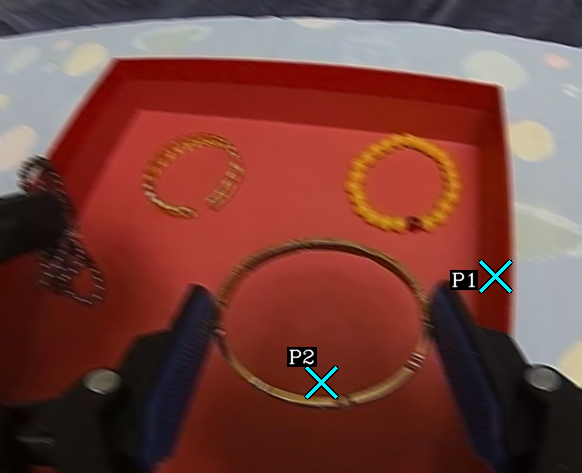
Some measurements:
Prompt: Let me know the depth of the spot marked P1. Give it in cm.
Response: 17.4 cm, roughly.

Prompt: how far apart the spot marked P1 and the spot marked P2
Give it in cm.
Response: Estimated: 9.0 cm.

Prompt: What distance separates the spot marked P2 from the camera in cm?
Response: I'd estimate 19.4 cm.

